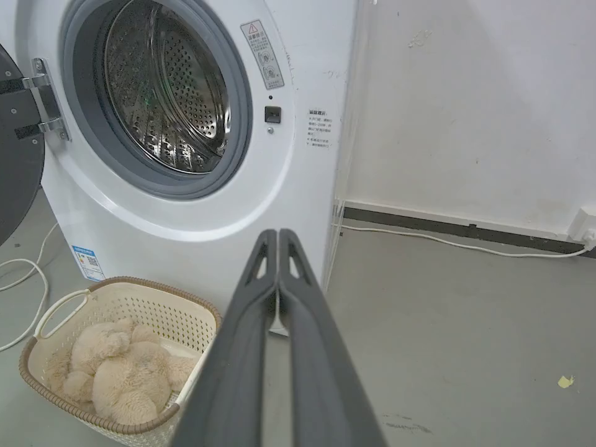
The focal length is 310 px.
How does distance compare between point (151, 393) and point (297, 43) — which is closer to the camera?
point (297, 43)

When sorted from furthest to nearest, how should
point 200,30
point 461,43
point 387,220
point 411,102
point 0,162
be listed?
point 387,220 > point 411,102 > point 461,43 > point 0,162 > point 200,30

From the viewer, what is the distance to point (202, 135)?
835mm

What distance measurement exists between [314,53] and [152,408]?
55.0 centimetres

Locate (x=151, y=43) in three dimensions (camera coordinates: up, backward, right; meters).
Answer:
(0.371, -0.594, -0.301)

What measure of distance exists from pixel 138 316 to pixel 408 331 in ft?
1.962

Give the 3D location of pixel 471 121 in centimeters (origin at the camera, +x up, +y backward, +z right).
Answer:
(26.8, -82.8, 45.1)

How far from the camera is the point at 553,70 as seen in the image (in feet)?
2.400

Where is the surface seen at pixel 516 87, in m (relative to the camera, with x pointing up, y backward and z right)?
(0.331, -0.767, 0.528)

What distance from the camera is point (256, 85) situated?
398 mm

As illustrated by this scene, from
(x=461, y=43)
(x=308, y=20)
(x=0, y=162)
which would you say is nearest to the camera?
(x=308, y=20)

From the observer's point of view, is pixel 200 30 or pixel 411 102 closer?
pixel 200 30

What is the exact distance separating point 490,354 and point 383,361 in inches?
9.15

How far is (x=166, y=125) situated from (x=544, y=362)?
0.977m

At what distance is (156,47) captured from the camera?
2.011ft

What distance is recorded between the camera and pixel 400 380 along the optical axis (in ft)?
2.032

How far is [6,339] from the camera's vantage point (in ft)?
2.022

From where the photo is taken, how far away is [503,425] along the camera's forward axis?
55.6cm

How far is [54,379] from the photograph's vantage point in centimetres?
46.8

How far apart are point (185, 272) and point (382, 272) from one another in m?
0.534

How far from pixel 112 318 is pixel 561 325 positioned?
3.322 ft

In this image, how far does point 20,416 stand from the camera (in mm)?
494

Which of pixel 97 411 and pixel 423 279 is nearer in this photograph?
pixel 97 411
